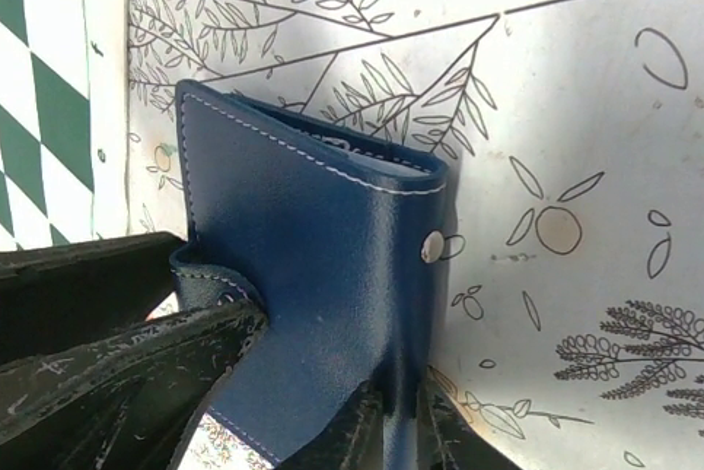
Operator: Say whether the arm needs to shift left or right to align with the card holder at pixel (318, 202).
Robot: Left.
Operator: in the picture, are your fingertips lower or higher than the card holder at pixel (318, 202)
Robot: Lower.
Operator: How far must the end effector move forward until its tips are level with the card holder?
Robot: 2.3 cm.
